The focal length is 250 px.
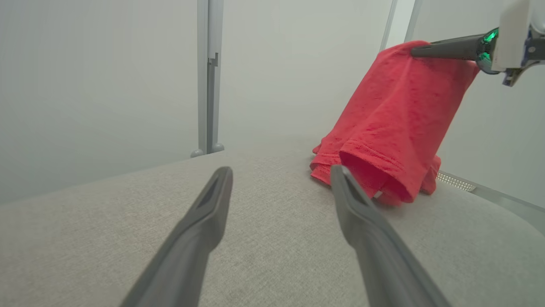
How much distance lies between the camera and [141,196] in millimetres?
281

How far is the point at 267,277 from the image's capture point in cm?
19.6

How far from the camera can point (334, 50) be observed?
3.087 ft

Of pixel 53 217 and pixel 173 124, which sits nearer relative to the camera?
pixel 53 217

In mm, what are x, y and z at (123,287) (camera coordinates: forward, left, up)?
(172, 104, -93)

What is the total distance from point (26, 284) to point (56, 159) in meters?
0.413

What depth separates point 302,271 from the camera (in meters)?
0.206

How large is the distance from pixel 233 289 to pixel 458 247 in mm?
265

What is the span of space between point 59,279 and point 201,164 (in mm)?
227

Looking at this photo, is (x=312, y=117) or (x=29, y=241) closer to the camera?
(x=29, y=241)

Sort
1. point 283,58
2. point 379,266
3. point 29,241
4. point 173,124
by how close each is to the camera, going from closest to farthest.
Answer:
point 379,266
point 29,241
point 173,124
point 283,58

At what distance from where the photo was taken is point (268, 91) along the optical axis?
0.814 metres

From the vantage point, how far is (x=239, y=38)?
2.237 feet

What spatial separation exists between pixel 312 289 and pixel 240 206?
0.403ft

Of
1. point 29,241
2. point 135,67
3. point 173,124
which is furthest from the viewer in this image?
point 173,124

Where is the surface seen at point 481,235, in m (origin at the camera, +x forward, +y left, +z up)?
(0.300, -0.273, -0.108)

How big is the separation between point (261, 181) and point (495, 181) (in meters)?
1.051

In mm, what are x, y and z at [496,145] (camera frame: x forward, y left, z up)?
(874, -853, 31)

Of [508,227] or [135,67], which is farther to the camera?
[135,67]

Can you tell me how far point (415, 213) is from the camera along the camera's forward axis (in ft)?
1.069

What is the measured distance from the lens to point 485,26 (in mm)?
806

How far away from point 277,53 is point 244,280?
72.2 cm

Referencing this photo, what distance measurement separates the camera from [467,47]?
0.836ft
